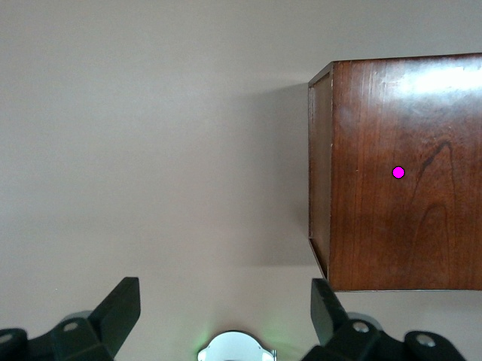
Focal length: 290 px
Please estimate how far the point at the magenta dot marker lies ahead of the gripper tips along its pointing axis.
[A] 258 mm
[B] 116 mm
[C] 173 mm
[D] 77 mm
[A]
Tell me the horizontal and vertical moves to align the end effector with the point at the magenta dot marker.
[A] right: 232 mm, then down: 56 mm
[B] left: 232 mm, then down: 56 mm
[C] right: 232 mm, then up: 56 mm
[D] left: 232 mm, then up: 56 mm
[C]
